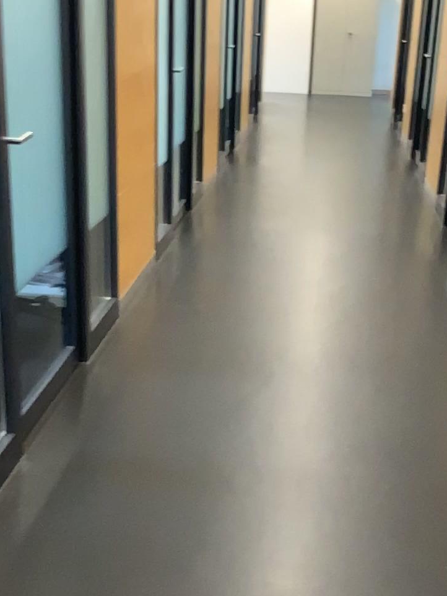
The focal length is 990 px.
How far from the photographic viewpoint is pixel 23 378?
12.2 ft

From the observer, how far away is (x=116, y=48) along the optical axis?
182 inches

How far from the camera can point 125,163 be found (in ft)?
15.9

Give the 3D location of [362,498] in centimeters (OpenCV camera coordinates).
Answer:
(43, 62, 303)

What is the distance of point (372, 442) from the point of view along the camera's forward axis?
3.43m

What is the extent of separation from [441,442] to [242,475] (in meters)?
0.77

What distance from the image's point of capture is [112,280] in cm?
476

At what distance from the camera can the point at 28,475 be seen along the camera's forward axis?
10.2ft

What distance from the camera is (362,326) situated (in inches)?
185

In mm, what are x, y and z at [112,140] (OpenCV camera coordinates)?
(-508, -712, 4632)

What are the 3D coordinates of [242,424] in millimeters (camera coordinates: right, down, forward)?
(67, 456, 3555)

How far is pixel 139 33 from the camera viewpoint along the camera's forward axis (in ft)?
15.8

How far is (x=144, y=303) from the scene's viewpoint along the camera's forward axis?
4984 millimetres
